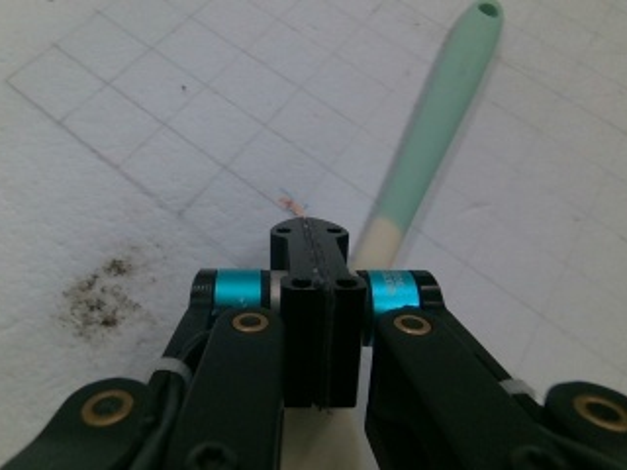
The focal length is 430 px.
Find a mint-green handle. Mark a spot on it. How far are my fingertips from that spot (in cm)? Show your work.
Where the fingertips would meet: at (303, 258), depth ~ 11.2 cm
Mint-green handle: at (461, 63), depth ~ 14.8 cm
Ahead = object depth - fingertip depth = 14.8 - 11.2 = 3.6 cm
Right of the fingertips ~ 5.9 cm
Down from the fingertips ~ -6.6 cm
Total distance = sqrt(ahead**2 + right**2 + down**2) = sqrt(3.6**2 + 5.9**2 + (-6.6)**2) = 9.6 cm
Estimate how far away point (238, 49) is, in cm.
14.2
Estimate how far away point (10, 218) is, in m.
0.112
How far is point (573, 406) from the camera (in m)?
0.053
